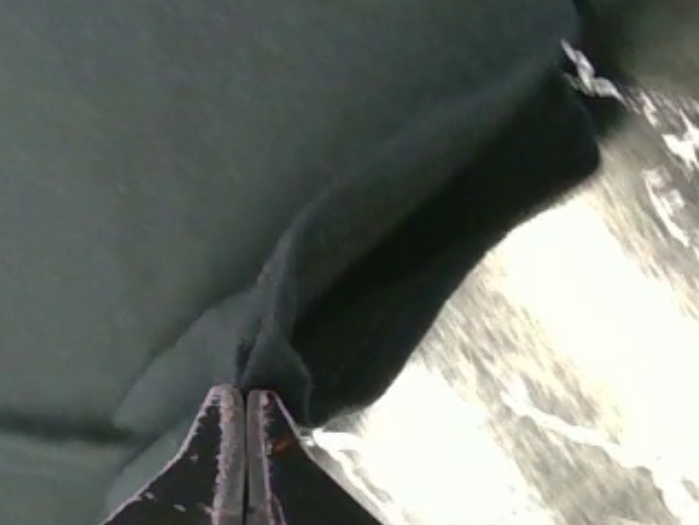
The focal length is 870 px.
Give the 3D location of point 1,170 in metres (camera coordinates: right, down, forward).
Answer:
(-0.155, -0.041, 0.371)

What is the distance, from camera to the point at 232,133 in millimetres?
310

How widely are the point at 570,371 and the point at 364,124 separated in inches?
4.13

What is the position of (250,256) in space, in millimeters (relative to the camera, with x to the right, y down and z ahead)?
(-38, -2, 329)

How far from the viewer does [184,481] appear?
9.8 cm

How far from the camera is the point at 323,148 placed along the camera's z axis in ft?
0.97

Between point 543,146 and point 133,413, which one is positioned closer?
point 543,146

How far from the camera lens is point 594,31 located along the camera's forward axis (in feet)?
0.80

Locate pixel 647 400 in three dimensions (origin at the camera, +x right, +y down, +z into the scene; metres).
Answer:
(0.093, 0.044, 0.283)

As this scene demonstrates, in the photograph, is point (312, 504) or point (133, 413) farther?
point (133, 413)

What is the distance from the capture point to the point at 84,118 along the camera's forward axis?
33.7 centimetres

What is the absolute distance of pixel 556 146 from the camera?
0.848 feet

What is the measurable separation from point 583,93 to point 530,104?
0.01 meters

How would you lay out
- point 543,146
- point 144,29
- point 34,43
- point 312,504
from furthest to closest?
point 34,43 > point 144,29 > point 543,146 > point 312,504

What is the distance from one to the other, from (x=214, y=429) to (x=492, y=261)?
0.596 feet

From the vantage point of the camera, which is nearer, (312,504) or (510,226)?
(312,504)

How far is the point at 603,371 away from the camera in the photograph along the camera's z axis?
0.936 ft

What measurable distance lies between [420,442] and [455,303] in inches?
2.50

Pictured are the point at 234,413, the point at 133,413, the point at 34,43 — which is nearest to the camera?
the point at 234,413

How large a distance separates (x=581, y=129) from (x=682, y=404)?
93 millimetres

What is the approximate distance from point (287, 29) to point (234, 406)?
7.20 inches

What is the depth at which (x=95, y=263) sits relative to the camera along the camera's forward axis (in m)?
0.37

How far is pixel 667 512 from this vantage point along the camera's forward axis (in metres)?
0.30
